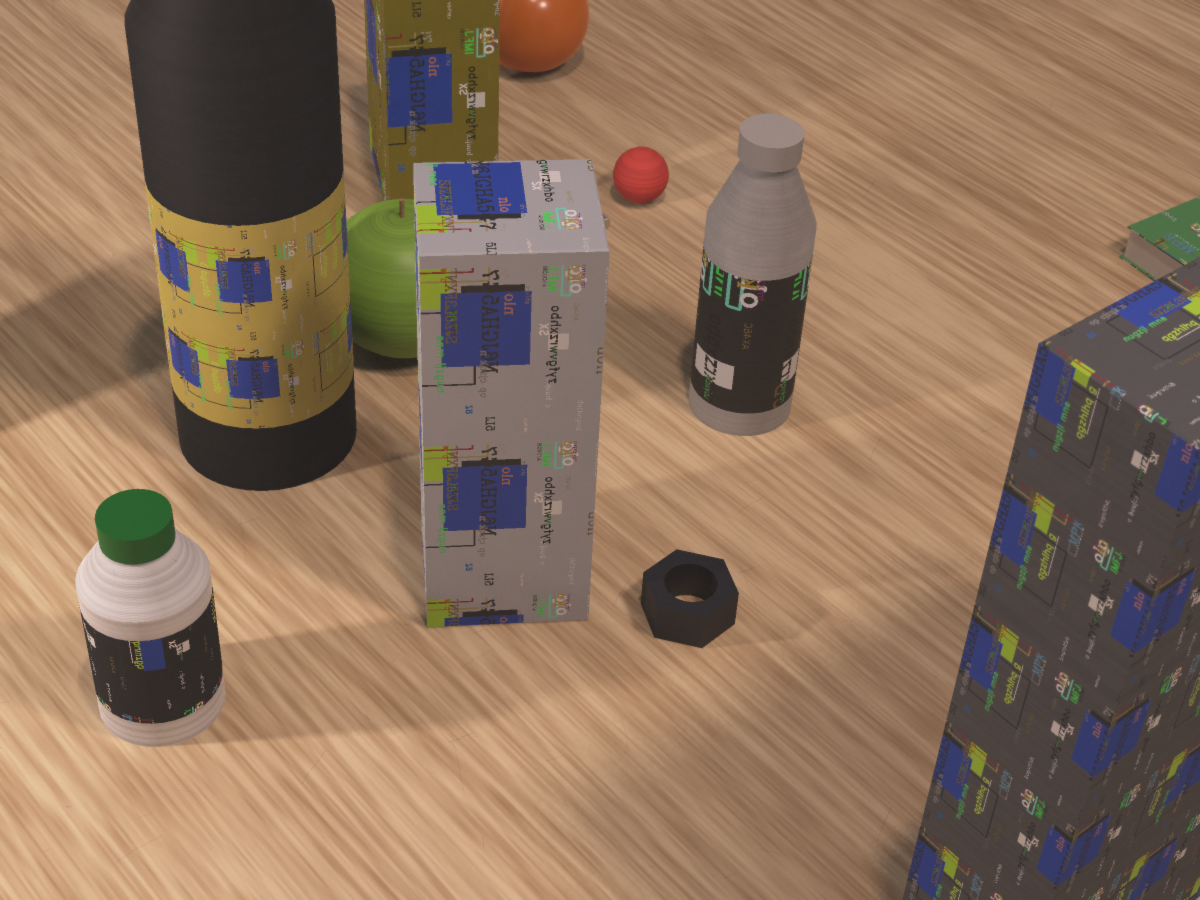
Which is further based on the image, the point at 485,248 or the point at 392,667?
the point at 392,667

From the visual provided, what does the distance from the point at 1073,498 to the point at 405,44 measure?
562mm

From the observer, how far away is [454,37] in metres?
1.028

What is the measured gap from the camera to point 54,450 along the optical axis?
3.125 feet

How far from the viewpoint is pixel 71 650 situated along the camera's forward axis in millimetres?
854

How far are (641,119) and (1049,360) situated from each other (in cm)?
68.3

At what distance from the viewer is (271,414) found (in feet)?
2.974

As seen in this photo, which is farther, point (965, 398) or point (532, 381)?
point (965, 398)

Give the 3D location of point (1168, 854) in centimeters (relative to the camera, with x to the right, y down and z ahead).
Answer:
(21.1, 15.0, 71.8)

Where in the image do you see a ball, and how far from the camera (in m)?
[640,174], 1.115 m

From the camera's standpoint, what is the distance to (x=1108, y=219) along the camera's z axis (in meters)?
1.147

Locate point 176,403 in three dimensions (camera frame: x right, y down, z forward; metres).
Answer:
(-0.204, -0.022, 0.932)

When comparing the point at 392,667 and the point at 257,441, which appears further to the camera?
the point at 257,441

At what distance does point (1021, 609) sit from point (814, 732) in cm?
24.0

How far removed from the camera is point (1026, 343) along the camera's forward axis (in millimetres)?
1052

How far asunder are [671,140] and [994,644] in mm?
623

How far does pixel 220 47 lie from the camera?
0.782 metres

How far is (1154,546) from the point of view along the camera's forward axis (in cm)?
55.4
